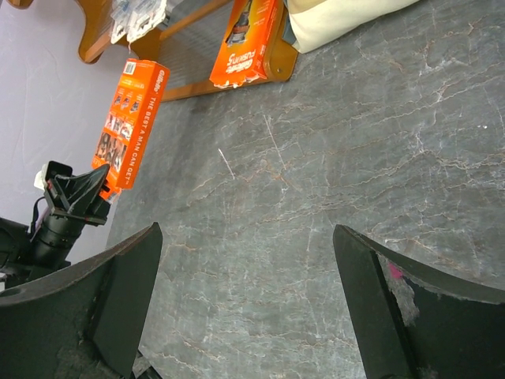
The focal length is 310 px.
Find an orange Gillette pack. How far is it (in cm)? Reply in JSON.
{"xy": [143, 82], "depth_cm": 41.1}
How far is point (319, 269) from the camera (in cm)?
28.9
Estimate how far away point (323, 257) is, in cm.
29.0
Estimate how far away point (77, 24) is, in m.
0.664
